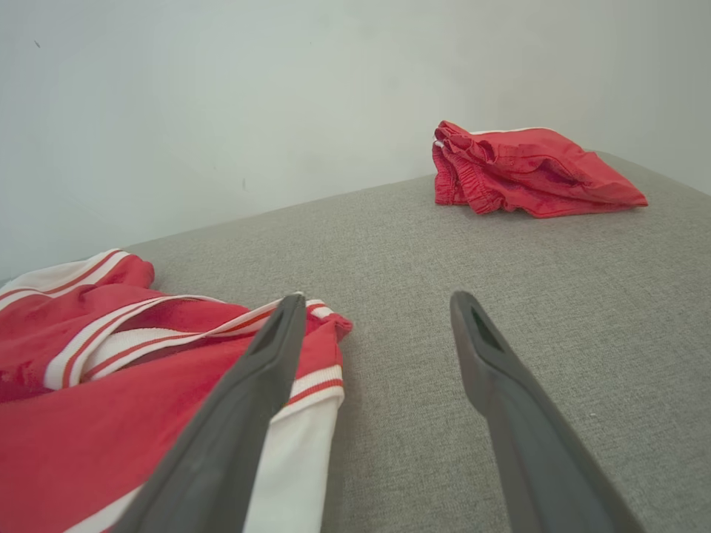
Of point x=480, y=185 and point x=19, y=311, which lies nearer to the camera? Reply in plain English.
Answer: Measured from the camera, the closer of point x=480, y=185 and point x=19, y=311 is point x=19, y=311.
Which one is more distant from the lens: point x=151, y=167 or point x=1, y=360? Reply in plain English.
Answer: Of point x=151, y=167 and point x=1, y=360, the one sitting further away is point x=151, y=167.
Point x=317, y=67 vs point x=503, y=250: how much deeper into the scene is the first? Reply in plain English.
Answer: With point x=503, y=250 set to zero depth, point x=317, y=67 sits at 27.4 centimetres.
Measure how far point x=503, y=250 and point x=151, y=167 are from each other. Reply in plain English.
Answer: The distance from point x=503, y=250 to point x=151, y=167 is 55.3 centimetres.
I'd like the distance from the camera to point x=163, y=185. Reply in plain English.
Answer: The depth at point x=163, y=185 is 60.9 centimetres.
